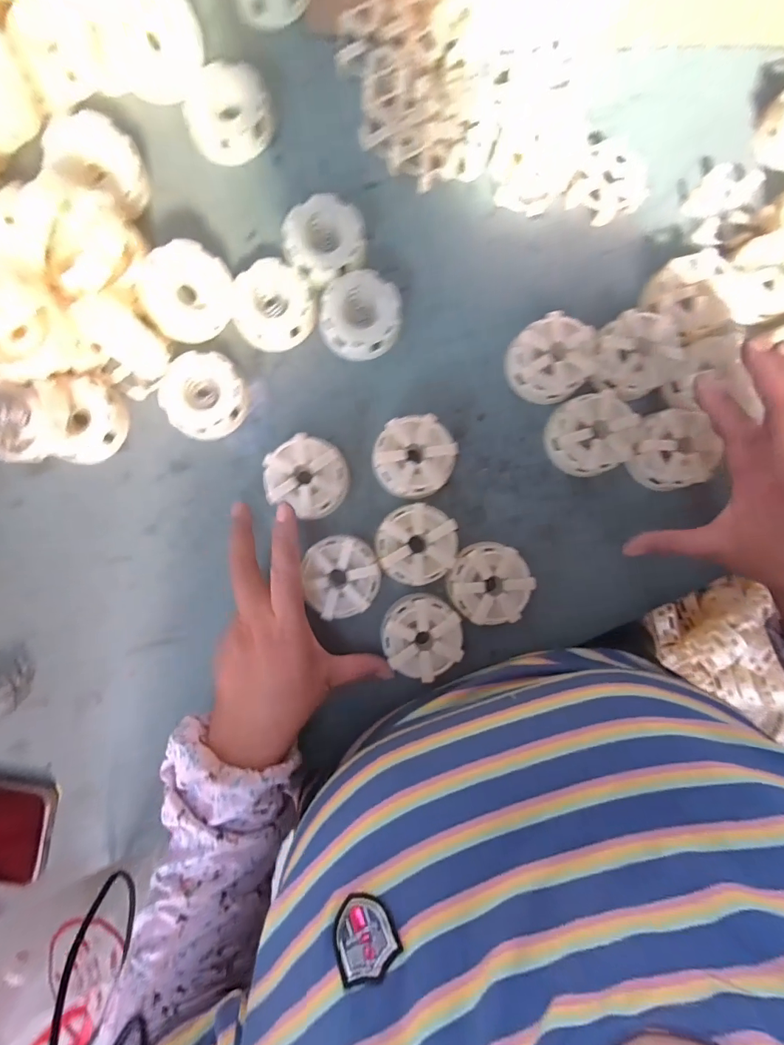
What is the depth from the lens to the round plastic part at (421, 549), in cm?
35.9
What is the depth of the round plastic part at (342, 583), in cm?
35.8
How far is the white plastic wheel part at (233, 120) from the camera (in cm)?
36.1
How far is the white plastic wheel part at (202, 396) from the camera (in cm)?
35.6
